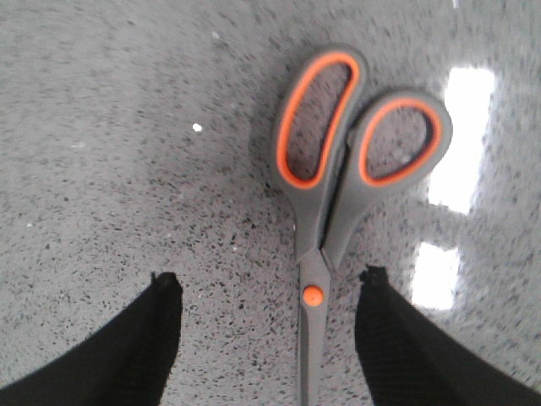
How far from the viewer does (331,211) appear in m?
0.203

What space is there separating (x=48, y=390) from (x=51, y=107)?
0.684 ft

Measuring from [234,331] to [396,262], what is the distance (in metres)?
0.095

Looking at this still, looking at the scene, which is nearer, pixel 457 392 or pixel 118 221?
pixel 457 392

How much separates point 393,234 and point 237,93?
0.106 metres

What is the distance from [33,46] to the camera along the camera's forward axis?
0.234m

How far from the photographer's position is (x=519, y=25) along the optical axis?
0.602 ft

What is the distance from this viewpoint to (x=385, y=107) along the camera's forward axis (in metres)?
0.189

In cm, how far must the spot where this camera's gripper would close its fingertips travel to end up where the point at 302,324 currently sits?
10.9

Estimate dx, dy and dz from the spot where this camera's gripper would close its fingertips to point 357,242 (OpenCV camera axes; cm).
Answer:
(4.4, -0.5, 9.4)

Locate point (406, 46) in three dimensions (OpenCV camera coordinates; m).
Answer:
(0.063, -0.065, 0.195)

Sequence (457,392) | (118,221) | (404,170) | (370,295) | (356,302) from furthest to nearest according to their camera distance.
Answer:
1. (118,221)
2. (356,302)
3. (404,170)
4. (370,295)
5. (457,392)

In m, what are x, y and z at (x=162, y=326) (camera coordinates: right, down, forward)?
(-0.024, 0.032, 0.095)

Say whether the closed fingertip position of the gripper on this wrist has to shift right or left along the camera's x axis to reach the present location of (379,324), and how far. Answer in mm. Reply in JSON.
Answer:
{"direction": "right", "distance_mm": 25}

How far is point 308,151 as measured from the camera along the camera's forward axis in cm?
21.0

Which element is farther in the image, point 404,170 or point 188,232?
point 188,232

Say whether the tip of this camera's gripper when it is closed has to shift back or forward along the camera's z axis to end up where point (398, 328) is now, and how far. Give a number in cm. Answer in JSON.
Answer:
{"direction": "back", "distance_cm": 3.0}

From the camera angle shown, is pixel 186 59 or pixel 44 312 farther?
pixel 44 312

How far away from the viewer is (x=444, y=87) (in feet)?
0.633

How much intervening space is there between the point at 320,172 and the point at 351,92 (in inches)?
1.53

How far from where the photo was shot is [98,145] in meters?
0.233

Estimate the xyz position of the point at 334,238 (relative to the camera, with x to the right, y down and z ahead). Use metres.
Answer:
(0.031, 0.025, 0.202)

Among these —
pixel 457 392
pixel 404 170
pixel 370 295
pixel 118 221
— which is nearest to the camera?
pixel 457 392

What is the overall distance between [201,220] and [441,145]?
12.5cm

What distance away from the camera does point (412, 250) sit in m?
0.204

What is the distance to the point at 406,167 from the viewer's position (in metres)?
0.201

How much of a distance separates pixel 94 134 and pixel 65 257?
0.246ft
